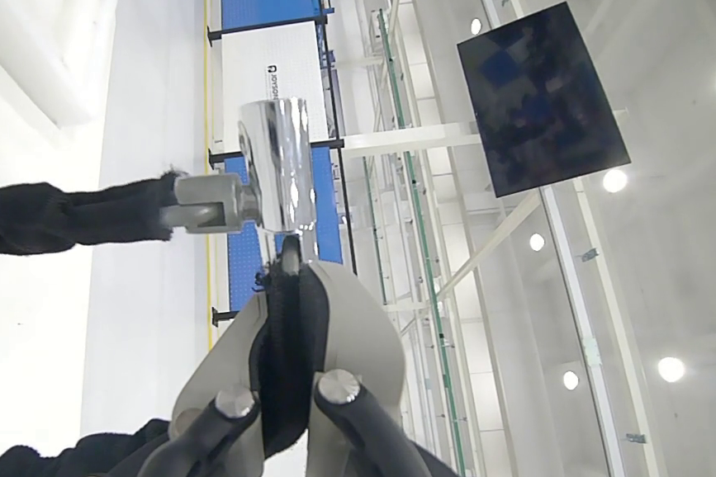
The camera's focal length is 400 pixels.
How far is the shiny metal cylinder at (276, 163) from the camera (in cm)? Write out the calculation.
Actual size ≈ 3.7 cm
Opposite edges: (271, 100), (283, 233)
Size in pixels = √((283 - 271)² + (233 - 100)²) = 134 px
Distance = focal length · actual size / size in pixels = 400 · 3.7 / 134 = 11.0 cm
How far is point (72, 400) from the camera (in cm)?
41.6
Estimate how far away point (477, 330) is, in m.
4.819
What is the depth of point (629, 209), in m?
3.544
